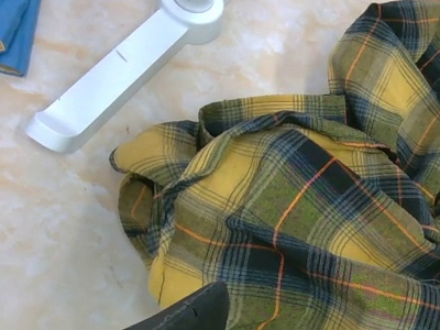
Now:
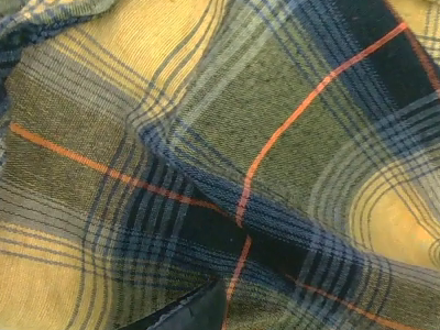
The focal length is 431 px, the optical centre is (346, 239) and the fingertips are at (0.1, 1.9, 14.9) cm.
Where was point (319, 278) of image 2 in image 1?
[315, 266]
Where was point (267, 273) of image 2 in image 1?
[294, 279]
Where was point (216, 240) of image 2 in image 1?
[265, 265]
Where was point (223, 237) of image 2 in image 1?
[269, 262]
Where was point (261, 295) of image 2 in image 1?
[293, 299]
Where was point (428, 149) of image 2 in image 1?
[361, 212]
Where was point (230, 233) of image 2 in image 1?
[272, 259]
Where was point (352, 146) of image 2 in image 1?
[323, 218]
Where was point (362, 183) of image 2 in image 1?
[333, 237]
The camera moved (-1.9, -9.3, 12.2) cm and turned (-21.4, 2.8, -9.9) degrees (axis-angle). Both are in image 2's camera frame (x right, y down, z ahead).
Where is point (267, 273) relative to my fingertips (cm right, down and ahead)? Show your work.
Match in image 1: (294, 279)
Lens distortion: small
Corrected for the turn = (294, 279) rotated by (21.4, -2.8, 9.9) degrees = (278, 103)
Disparity in y = 103 - 273 = -170 px
Pixels from centre = 103 - 239 = -136 px
Depth = (focal length * move down - pixels from centre * move ahead) / disparity = (431 * (-9.3) - (-136) * 12.2) / (-170) = (-4008.3 - (-1659.2)) / (-170) = -2349.1 / (-170) = 13.8 cm
Right of the camera = (x - centre x) * depth / focal length = (267 - 346) * 13.8 / 431 = -2.5 cm
Down from the camera = (y - centre y) * depth / focal length = (273 - 239) * 13.8 / 431 = 1.1 cm
Offset = (right, down, depth) - fingertips = (-2.5, 1.1, 13.8) - (0.1, 1.9, 14.9) = (-2.6, -0.8, -1.1) cm
Between the fingers? maybe
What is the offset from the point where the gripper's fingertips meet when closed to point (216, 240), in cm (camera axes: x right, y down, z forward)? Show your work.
Match in image 1: (265, 265)
Lens distortion: small
Corrected for the turn = (265, 265) rotated by (21.4, -2.8, 9.9) degrees = (249, 82)
Disparity in y = 82 - 240 = -158 px
Pixels from centre = 82 - 239 = -157 px
Depth = (focal length * move down - pixels from centre * move ahead) / disparity = (431 * (-9.3) - (-157) * 12.2) / (-158) = (-4008.3 - (-1915.4)) / (-158) = -2092.9 / (-158) = 13.2 cm
Right of the camera = (x - centre x) * depth / focal length = (216 - 346) * 13.2 / 431 = -4.0 cm
Down from the camera = (y - centre y) * depth / focal length = (240 - 239) * 13.2 / 431 = 0.0 cm
Offset = (right, down, depth) - fingertips = (-4.0, 0.0, 13.2) - (0.1, 1.9, 14.9) = (-4.1, -1.9, -1.7) cm
Between the fingers? no
